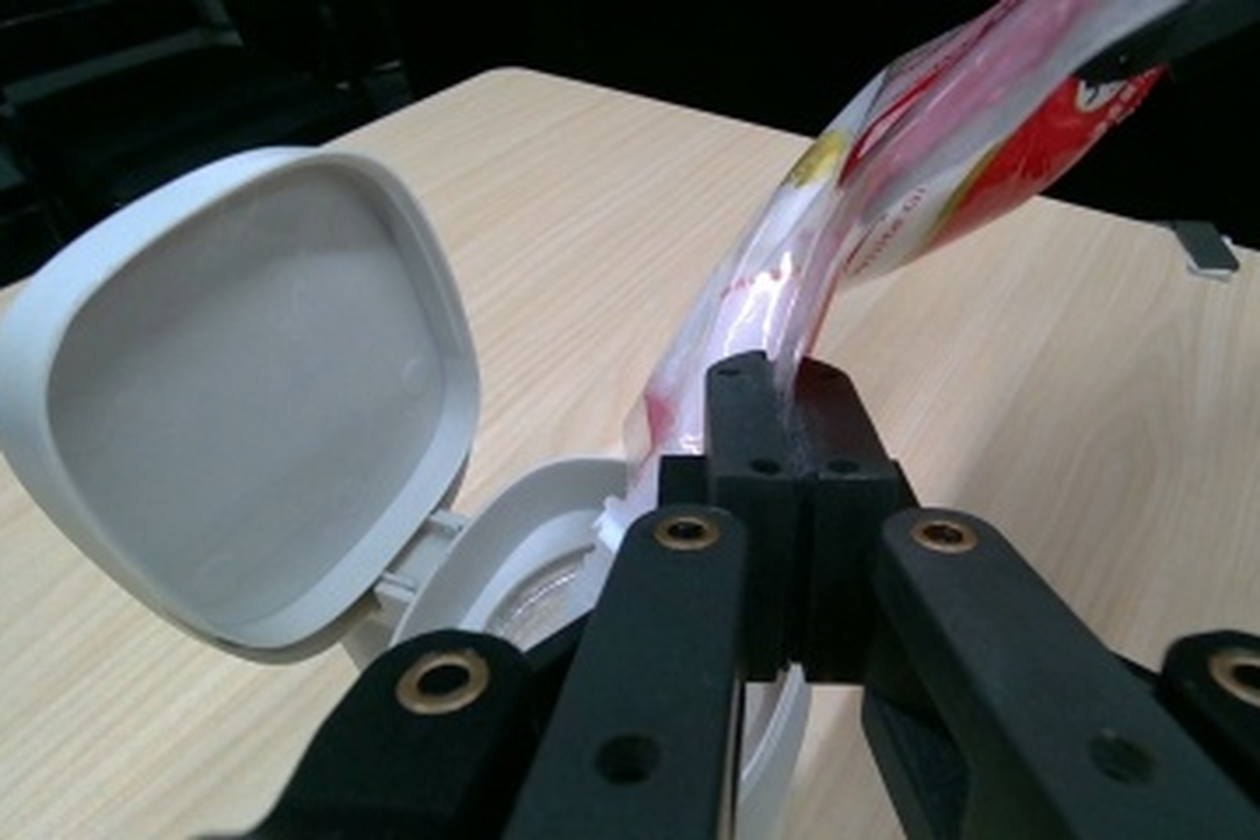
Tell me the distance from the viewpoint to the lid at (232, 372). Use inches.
4.7 in.

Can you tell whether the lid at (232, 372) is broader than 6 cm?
Yes.

